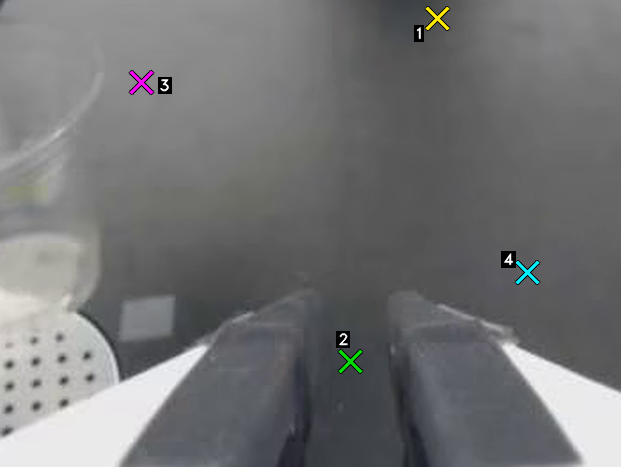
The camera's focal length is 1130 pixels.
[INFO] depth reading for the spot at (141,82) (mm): 513
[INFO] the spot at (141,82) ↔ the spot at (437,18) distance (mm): 136
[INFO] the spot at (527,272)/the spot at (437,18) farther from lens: spot at (437,18)
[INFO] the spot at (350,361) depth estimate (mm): 410
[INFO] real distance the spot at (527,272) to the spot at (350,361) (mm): 76
